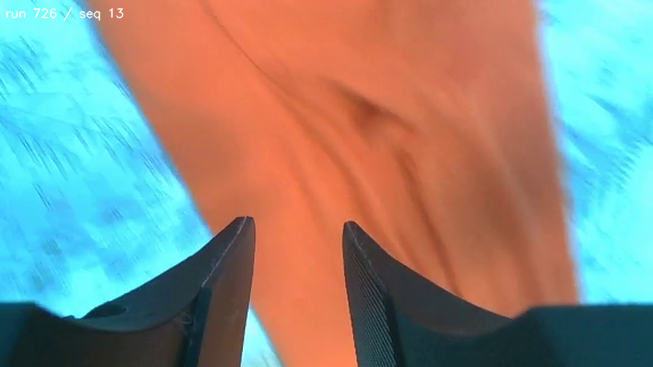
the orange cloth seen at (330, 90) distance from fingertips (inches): 3.9
